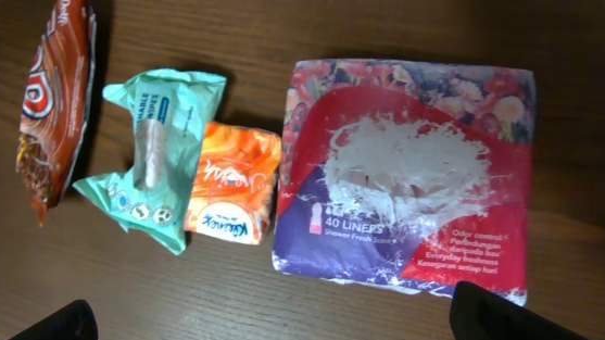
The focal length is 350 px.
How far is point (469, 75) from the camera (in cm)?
17.7
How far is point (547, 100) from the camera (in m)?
0.221
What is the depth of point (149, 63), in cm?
27.0
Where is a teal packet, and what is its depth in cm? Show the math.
Location: (171, 98)
Edge pixels: (126, 231), (165, 69)
Size in pixels = √((165 − 126)² + (231 − 69)²) = 167 px
Real size ≈ 11.1 cm
Distance = focal length × real size / size in pixels = 350 × 11.1 / 167 = 23.3 cm
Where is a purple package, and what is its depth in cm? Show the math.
Location: (410, 131)
Edge pixels: (281, 166), (528, 187)
Size in pixels = √((528 − 281)² + (187 − 166)²) = 248 px
Real size ≈ 12.5 cm
Distance = focal length × real size / size in pixels = 350 × 12.5 / 248 = 17.6 cm
